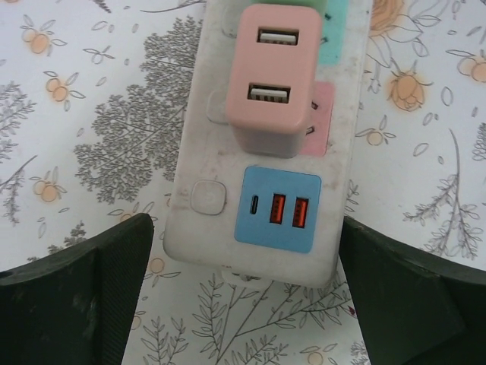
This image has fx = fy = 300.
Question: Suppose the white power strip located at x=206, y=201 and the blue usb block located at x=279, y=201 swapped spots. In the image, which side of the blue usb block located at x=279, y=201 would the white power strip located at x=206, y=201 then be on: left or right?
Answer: right

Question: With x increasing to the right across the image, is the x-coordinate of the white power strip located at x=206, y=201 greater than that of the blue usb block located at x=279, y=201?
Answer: no

